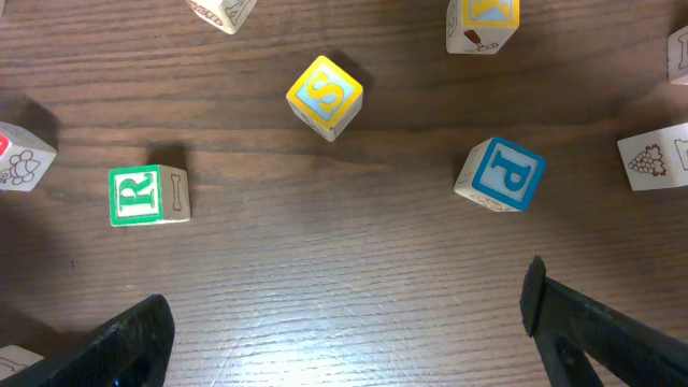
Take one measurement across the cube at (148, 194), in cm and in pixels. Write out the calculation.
Real span ≈ 3.1 cm
Edges: (146, 165), (151, 224)
Span in pixels = √((151 − 146)² + (224 − 165)²) = 59 px
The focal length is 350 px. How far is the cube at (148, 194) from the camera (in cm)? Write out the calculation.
Depth = focal length × real span ÷ span in pixels = 350 × 3.1 ÷ 59 = 18.4 cm
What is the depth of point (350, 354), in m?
0.20
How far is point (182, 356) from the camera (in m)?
0.20
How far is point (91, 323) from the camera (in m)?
0.20
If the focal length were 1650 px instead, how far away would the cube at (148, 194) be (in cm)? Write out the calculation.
Depth = focal length × real span ÷ span in pixels = 1650 × 3.1 ÷ 59 = 86.7 cm
